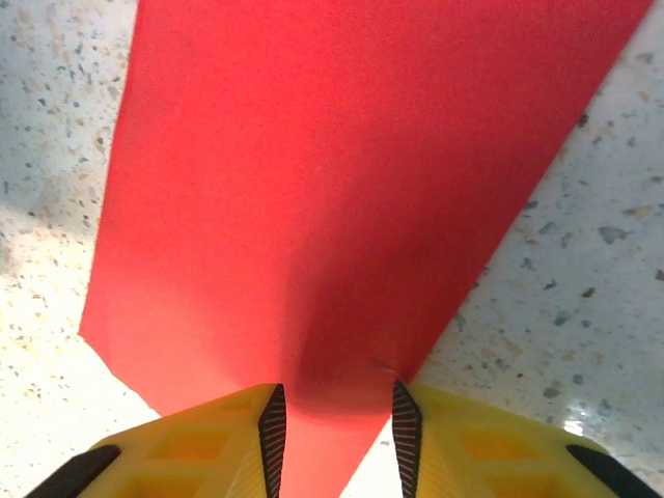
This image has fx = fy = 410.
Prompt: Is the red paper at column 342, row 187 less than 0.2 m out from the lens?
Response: Yes

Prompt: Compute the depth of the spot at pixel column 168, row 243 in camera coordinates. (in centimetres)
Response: 11.2 cm

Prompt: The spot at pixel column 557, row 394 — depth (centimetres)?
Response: 8.4 cm

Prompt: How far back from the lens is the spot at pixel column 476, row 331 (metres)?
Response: 0.087 m

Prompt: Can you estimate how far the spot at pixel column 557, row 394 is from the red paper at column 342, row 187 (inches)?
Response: 2.5 in

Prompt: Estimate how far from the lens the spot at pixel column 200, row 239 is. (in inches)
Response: 4.2 in

